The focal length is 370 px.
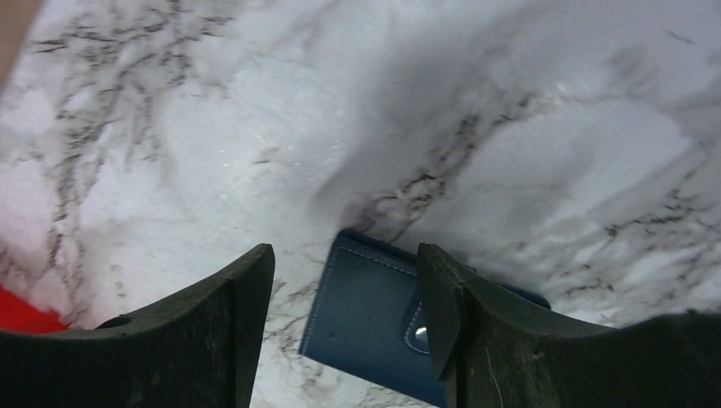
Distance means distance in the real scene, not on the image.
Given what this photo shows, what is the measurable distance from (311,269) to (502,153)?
0.104 metres

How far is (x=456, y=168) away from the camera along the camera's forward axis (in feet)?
0.494

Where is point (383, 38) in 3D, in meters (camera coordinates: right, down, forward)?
(0.008, -0.062, 0.135)

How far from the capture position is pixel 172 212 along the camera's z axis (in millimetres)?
185

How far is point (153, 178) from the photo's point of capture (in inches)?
7.02

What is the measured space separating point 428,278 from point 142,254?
0.159 m

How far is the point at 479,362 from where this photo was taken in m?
0.078

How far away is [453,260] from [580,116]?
0.238ft

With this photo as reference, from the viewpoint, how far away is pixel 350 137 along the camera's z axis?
153 mm

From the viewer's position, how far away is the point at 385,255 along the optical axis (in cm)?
16.1

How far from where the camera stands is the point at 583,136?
0.137 m

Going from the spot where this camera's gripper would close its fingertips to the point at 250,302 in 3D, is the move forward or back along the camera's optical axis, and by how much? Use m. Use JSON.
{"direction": "back", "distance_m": 0.034}

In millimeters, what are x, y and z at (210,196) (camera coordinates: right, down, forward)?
(-74, -5, 177)

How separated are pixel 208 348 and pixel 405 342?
0.109 meters

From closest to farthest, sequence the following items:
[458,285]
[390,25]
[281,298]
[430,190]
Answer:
1. [458,285]
2. [390,25]
3. [430,190]
4. [281,298]

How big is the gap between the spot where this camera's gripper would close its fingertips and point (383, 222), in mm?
26

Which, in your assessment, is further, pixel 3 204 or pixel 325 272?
pixel 3 204

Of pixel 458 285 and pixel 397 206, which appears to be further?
pixel 397 206

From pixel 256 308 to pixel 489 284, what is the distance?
7.5 cm

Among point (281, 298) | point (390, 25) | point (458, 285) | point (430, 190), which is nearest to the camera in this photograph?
point (458, 285)

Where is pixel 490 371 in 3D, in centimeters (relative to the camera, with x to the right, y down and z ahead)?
(2.5, 3.2, 7.2)

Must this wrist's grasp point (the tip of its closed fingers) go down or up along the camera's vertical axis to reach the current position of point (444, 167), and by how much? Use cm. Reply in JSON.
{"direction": "up", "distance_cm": 3.4}

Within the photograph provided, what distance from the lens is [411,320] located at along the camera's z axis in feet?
0.551

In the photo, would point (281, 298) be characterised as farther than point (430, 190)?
Yes

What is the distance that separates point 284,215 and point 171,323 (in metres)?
0.103

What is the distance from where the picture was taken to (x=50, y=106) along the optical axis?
171 mm

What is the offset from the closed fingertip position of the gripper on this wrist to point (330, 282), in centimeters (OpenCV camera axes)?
(-0.8, 1.6, 1.8)
